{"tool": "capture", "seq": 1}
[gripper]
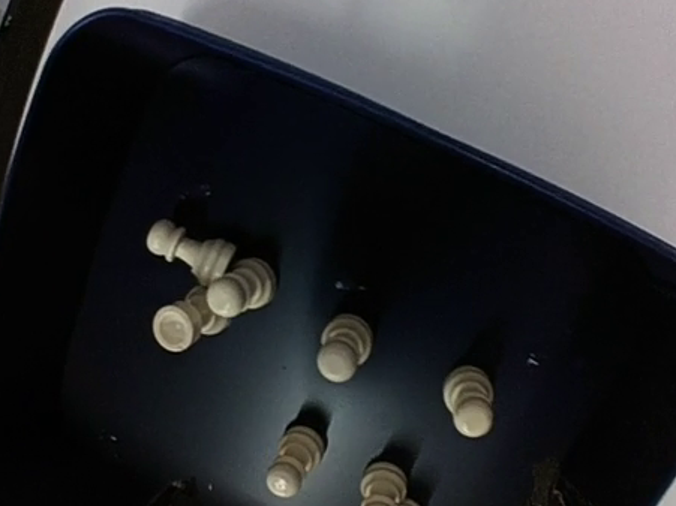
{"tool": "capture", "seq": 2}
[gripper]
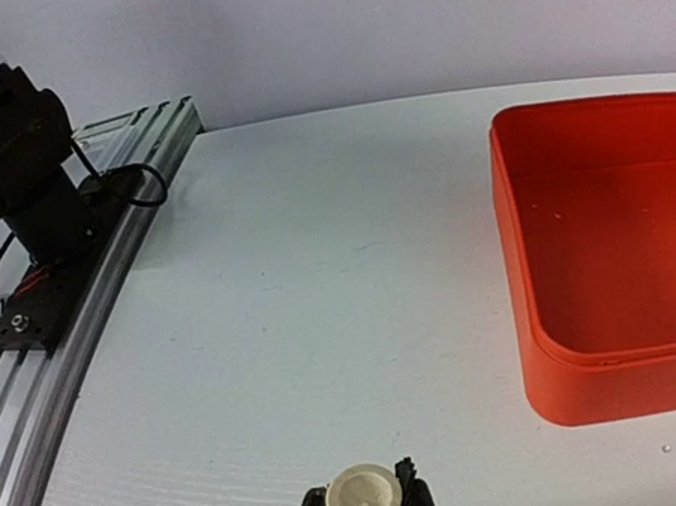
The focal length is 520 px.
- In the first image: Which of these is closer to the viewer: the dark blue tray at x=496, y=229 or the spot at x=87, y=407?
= dark blue tray at x=496, y=229
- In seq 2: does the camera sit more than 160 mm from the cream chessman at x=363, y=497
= No
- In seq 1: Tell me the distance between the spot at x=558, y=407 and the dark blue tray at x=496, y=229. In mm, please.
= 64
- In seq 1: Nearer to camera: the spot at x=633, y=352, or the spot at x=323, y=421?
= spot at x=633, y=352
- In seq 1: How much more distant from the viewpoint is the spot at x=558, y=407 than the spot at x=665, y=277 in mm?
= 32
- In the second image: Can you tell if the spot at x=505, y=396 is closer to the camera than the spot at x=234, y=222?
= Yes
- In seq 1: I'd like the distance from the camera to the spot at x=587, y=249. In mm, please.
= 148
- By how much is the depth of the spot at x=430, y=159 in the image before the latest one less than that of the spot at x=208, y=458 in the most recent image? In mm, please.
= 94
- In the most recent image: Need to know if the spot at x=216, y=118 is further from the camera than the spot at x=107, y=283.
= Yes
